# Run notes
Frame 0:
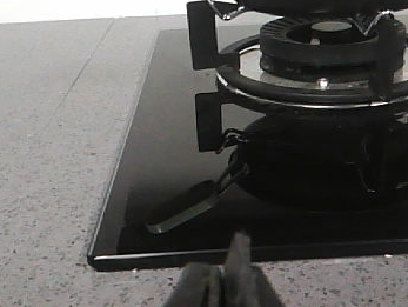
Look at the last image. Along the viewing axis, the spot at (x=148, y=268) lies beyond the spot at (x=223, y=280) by 12.2 cm.
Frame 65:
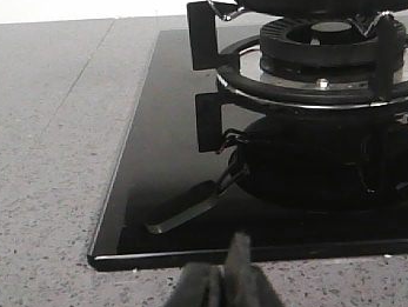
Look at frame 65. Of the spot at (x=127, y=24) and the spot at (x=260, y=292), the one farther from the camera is the spot at (x=127, y=24).
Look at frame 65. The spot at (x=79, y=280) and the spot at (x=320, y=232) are 10.6 cm apart.
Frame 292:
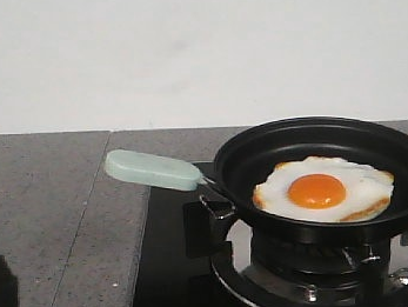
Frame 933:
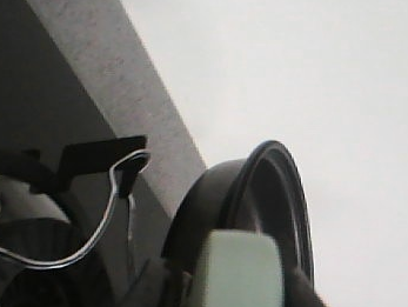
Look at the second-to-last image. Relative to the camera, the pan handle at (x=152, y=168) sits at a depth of 38.0 cm.
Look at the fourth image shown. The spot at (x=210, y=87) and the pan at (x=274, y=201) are 24.3 cm apart.
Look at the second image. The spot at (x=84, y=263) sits 25.3 cm from the camera.
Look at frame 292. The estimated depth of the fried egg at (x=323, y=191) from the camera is 41.1 cm.
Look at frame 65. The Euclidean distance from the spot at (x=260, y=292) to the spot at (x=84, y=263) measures 16.4 cm.
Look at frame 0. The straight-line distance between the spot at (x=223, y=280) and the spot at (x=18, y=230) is 18.4 cm.
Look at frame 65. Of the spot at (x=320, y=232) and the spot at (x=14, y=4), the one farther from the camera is the spot at (x=14, y=4).
